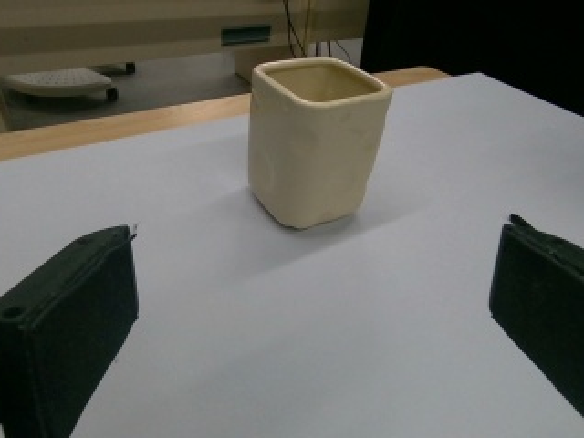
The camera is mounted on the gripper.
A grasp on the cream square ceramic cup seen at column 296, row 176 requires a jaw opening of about 9.6 centimeters.
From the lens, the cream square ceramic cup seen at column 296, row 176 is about 27.3 centimeters away.
